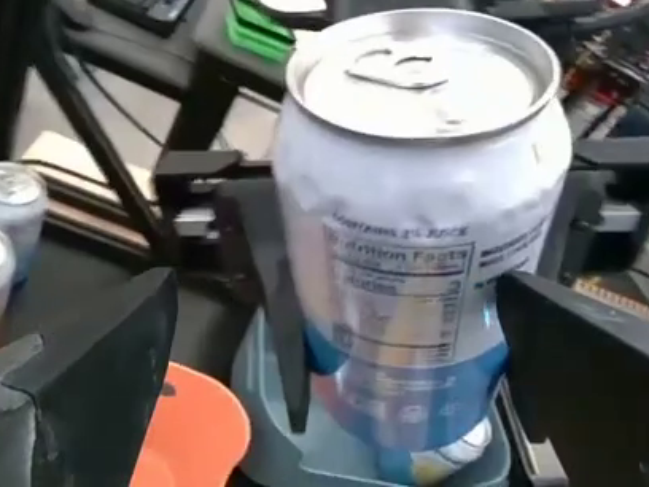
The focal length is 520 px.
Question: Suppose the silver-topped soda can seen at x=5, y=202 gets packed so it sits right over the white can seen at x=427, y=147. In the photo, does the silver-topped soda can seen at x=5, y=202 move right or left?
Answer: Right

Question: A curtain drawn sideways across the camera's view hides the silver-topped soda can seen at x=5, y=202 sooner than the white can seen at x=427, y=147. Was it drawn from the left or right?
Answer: Left

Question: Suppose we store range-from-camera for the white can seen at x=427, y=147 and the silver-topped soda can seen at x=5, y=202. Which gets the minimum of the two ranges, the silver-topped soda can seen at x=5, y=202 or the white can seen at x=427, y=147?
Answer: The white can

